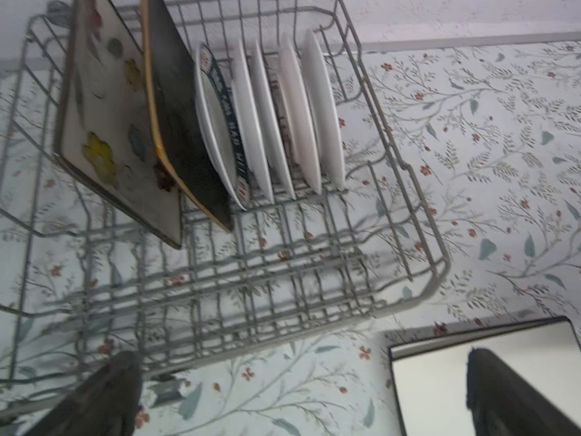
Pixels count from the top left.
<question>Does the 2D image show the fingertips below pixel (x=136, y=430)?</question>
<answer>no</answer>
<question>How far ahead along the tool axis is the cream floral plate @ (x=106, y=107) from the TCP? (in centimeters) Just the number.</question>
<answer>24.9</answer>
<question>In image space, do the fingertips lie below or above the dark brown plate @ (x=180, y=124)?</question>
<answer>below</answer>
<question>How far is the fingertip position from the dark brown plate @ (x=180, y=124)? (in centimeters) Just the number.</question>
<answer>27.0</answer>
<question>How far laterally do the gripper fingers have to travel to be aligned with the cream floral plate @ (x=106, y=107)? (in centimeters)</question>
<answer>18.0 to the left</answer>
